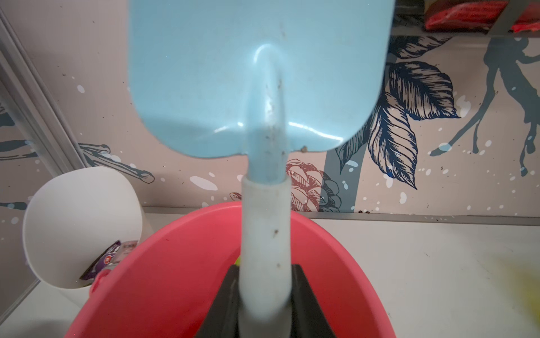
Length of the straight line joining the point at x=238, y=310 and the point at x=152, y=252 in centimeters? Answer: 13.3 cm
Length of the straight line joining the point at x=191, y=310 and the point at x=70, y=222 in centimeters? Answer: 20.4 cm
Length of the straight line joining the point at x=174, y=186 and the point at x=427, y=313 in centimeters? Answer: 51.8 cm
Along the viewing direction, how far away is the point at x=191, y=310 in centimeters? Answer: 21.6 cm
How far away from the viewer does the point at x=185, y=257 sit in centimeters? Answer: 19.7 cm
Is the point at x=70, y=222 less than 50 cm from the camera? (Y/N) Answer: Y
